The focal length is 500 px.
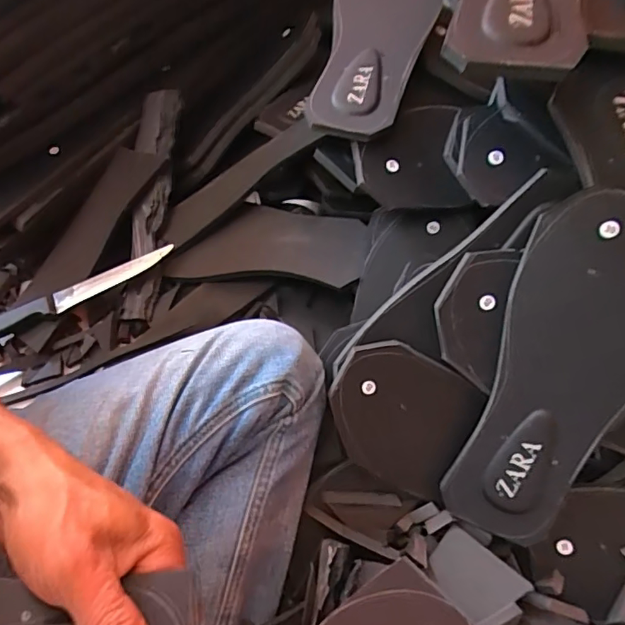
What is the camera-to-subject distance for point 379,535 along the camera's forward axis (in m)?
0.407

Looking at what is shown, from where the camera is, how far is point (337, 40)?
18.68 inches

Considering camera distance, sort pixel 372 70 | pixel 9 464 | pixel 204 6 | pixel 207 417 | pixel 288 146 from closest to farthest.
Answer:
1. pixel 9 464
2. pixel 207 417
3. pixel 372 70
4. pixel 288 146
5. pixel 204 6

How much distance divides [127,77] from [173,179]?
0.117 m

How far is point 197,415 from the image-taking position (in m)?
0.352

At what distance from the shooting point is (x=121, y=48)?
0.510 m

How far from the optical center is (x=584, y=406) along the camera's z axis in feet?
1.251

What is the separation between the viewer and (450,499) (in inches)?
16.04

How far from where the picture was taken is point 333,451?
1.409ft

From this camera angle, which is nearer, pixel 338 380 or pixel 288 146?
pixel 338 380

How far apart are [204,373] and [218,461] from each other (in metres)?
0.066

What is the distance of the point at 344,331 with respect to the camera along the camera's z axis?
1.441ft

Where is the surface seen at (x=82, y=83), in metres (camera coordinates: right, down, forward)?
(-0.238, -0.236, 0.491)

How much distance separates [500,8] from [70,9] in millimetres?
353

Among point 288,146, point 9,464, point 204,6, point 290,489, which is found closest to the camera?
point 9,464

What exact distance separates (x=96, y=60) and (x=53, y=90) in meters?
0.055

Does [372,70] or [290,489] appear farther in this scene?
[372,70]

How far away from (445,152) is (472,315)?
0.149 metres

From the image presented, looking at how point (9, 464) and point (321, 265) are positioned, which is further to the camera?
point (321, 265)

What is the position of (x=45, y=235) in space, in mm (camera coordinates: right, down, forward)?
(-290, -83, 508)

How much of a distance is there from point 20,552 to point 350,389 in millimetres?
255

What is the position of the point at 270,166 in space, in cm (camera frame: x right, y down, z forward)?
(-4.6, -15.3, 52.6)

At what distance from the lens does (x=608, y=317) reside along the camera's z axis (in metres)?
0.376
